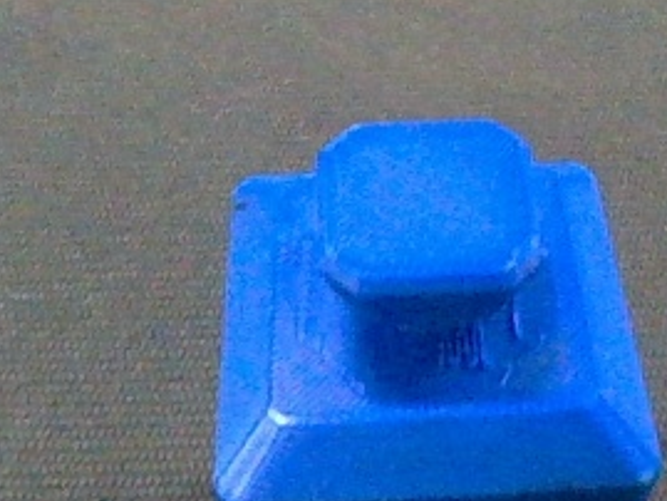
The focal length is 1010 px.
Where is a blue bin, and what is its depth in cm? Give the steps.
Pixel: (437, 452)
Opposite edges: (219, 420), (645, 392)
Size in the image = √((645 − 219)² + (420 − 392)²) = 427 px
Real size ≈ 4.4 cm
Distance = focal length × real size ÷ size in the image = 1010 × 4.4 ÷ 427 = 10.4 cm
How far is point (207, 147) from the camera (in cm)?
23.1
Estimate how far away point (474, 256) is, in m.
0.094
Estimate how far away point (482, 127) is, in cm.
10.4
